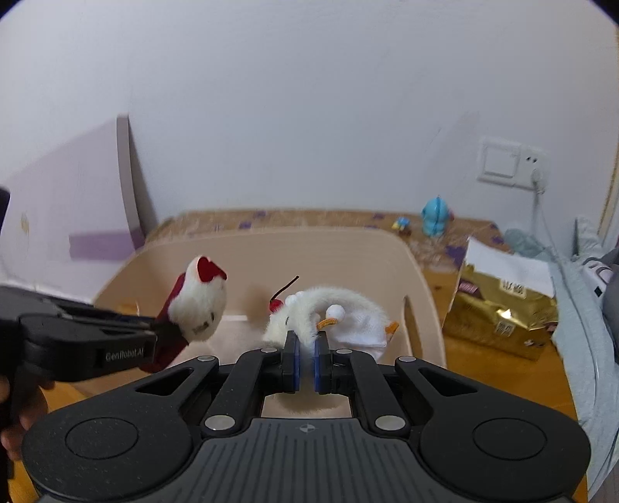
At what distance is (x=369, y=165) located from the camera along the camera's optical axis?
1.709ft

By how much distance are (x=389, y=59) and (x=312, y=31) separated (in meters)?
0.144

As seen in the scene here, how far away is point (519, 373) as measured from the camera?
0.803 feet

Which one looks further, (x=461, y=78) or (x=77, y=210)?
(x=77, y=210)

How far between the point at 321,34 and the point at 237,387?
54.9 cm

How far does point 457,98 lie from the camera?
400mm

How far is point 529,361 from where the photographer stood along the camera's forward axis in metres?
0.253

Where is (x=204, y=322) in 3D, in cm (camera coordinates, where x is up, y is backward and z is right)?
(-4.1, -22.7, -8.6)

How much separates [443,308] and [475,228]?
0.255 m

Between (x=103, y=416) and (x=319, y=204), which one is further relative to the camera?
(x=319, y=204)

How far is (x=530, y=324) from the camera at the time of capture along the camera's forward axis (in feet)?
0.763

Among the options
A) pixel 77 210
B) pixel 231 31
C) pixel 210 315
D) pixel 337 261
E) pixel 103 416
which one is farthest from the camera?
pixel 77 210

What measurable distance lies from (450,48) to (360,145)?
0.873ft

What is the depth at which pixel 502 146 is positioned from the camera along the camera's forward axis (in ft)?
1.390

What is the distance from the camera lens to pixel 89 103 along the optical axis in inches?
20.24

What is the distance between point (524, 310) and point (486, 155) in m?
0.350

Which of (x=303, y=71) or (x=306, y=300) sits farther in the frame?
(x=303, y=71)

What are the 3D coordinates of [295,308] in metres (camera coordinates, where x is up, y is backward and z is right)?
(-0.018, -0.146, -0.006)

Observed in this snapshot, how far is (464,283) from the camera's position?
280 millimetres

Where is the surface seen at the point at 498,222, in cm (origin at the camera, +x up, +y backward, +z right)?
(10.7, -51.7, 40.9)

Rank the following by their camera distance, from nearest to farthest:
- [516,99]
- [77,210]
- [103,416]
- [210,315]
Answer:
[103,416] < [210,315] < [516,99] < [77,210]

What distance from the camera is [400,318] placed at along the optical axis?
0.261m

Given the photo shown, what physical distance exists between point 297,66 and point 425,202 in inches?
14.32
